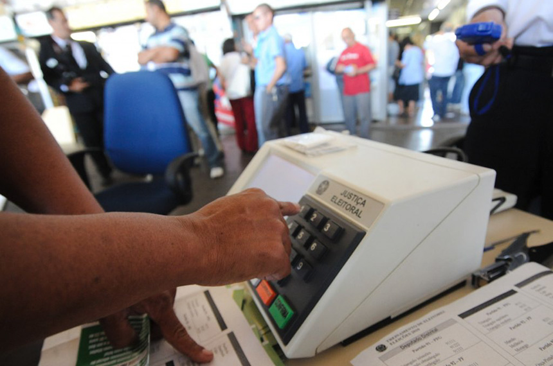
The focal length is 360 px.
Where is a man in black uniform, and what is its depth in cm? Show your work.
Position in the image: (77, 81)
Edge pixels: (51, 8), (110, 180)
Apparent span = sqrt((110 - 51)**2 + (180 - 8)**2) = 182 px
Physical span ~ 175.2 cm
Depth = focal length * physical span / apparent span = 360 * 175.2 / 182 = 346.5 cm
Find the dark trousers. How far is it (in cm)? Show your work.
Position in the image: (93, 137)
Edge pixels: (85, 112), (106, 177)
Apparent span = sqrt((106 - 85)**2 + (177 - 112)**2) = 68 px
Physical span ~ 70.5 cm
Depth = focal length * physical span / apparent span = 360 * 70.5 / 68 = 373.2 cm
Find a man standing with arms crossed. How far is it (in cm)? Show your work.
Position in the image: (269, 77)
Edge pixels: (265, 4), (272, 139)
Apparent span = sqrt((272 - 265)**2 + (139 - 4)**2) = 135 px
Physical span ~ 136.2 cm
Depth = focal length * physical span / apparent span = 360 * 136.2 / 135 = 363.2 cm
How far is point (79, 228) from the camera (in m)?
0.736
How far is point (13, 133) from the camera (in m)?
1.058
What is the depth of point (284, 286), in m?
0.972
